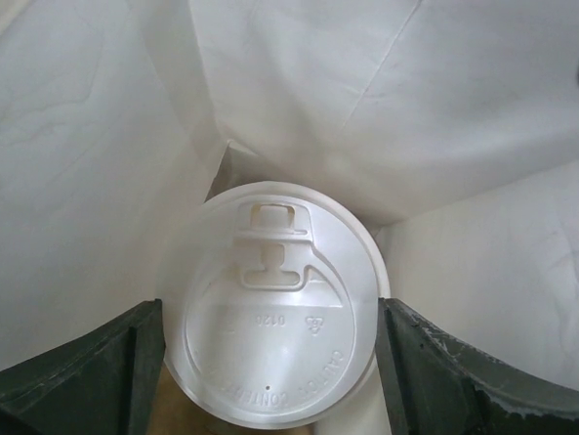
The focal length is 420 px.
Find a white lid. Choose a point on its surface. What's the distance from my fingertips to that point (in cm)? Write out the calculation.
Where the fingertips would meet: at (272, 309), depth ≈ 14.8 cm
White lid: at (274, 281), depth ≈ 13.9 cm
Ahead = object depth - fingertip depth = 13.9 - 14.8 = -0.9 cm
Right of the fingertips ≈ 0.1 cm
Down from the fingertips ≈ -1.1 cm
Total distance = √(ahead² + right² + down²) = √((-0.9)² + 0.1² + (-1.1)²) = 1.4 cm
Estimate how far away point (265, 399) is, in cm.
14.8
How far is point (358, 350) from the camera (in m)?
0.143
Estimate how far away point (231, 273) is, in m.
0.138
